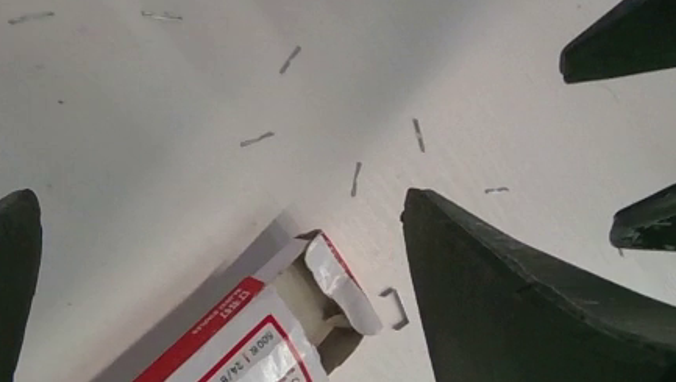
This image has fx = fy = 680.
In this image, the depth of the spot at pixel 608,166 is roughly 316 millimeters.
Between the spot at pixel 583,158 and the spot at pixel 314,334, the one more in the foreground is the spot at pixel 314,334.
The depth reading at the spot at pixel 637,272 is 322 millimeters.
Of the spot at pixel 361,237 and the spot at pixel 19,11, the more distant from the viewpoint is the spot at pixel 361,237.
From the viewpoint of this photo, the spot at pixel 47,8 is 173 millimeters away.
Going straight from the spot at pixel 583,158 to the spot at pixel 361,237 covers 124 millimeters.
